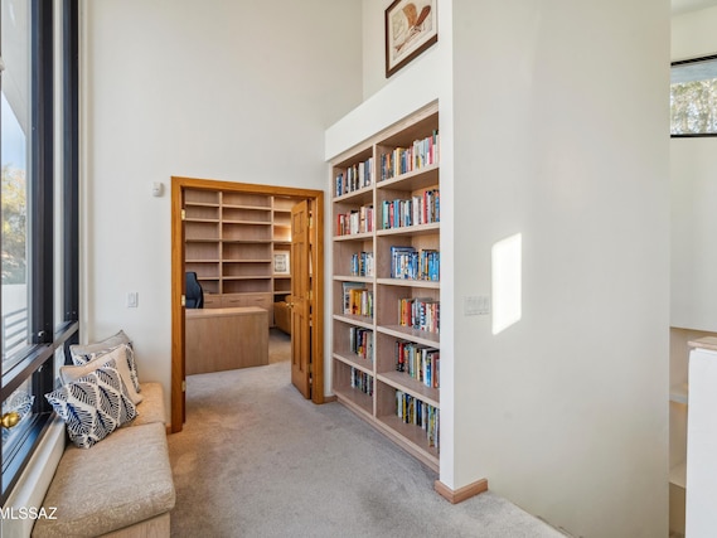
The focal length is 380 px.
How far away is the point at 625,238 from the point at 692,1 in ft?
10.4

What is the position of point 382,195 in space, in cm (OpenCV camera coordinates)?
(19, -60, 316)

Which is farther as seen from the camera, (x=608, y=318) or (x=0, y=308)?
(x=608, y=318)

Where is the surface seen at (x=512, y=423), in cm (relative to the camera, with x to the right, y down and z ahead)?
(98, 99, 245)

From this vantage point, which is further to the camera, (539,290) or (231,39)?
(231,39)

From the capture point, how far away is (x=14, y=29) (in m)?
1.81

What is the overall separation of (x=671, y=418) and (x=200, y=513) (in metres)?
5.52

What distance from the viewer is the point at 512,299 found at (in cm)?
244

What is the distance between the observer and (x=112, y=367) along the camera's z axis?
2.40 m

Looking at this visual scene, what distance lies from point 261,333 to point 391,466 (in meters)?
3.03

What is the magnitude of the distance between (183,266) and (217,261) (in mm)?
3827

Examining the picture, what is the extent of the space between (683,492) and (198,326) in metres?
6.14

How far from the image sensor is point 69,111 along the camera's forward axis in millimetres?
2753

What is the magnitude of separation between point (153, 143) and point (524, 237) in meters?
2.98

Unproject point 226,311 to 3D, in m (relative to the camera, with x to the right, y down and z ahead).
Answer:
(-1.77, 0.57, 5.04)

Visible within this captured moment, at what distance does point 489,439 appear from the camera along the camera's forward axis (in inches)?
92.6

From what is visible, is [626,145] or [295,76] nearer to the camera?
[626,145]

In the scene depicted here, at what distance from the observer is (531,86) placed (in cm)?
252

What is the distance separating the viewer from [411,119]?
2.67 meters

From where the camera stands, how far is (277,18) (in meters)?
3.70

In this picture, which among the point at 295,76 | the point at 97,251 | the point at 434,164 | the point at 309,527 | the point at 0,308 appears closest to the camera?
the point at 0,308

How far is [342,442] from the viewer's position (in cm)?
294

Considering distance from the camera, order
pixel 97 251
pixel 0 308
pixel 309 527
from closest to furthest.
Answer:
pixel 0 308
pixel 309 527
pixel 97 251
